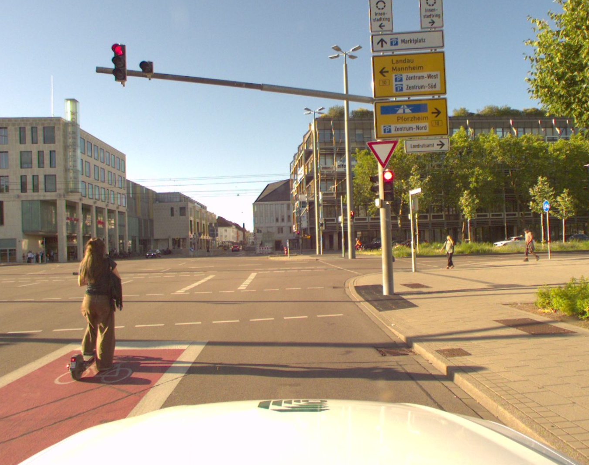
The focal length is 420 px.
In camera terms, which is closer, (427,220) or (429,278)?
(429,278)

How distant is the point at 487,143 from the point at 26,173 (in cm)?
6434

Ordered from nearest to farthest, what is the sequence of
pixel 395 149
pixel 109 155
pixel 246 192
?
pixel 395 149, pixel 246 192, pixel 109 155

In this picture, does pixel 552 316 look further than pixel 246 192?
No

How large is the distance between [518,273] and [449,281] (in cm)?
331

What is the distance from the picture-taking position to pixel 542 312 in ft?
25.2

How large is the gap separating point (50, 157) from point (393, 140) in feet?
211

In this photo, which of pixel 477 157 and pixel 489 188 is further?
pixel 477 157

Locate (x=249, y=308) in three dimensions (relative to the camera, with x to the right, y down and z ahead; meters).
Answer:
(-1.00, 1.68, 9.44)

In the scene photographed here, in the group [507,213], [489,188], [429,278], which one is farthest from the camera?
[507,213]

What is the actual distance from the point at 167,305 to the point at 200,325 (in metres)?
2.82

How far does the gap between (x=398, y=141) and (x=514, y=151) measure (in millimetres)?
51032

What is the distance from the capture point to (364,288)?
12.9 metres

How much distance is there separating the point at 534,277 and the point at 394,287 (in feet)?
16.0

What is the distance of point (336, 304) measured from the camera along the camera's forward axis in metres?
9.82

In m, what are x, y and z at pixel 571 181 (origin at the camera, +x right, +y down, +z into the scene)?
(37.45, -6.76, 57.96)

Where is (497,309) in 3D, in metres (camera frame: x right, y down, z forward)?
(3.88, 1.46, 8.14)

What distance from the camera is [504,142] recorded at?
183 ft

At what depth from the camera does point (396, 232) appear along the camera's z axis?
7117 centimetres

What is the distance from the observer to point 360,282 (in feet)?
47.1

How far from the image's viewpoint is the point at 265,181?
37.2 m

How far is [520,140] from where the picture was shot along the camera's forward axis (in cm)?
5995

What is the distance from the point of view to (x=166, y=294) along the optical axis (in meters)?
12.3
